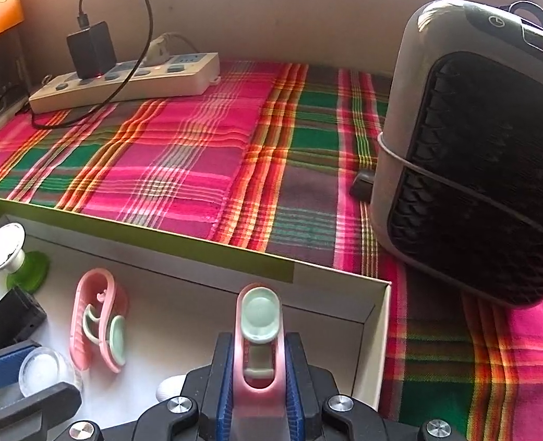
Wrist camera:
**From the green-footed round stand near x=10, y=252, how far is the black charger near x=91, y=50 (m)?**
0.283

**From the black block near x=7, y=319, how far is the point at x=321, y=178 (m)?**
0.201

**From the point at x=93, y=345, how far is the point at x=117, y=399 (m)?**
0.029

**From the point at x=524, y=282, how far is the point at x=183, y=322 (m)?**
0.162

**From the point at x=356, y=65, how far is the point at x=265, y=79 (m)?**
0.123

**Of the green-footed round stand near x=10, y=252 and the black charger near x=91, y=50, which lies nearer to the camera?**
green-footed round stand

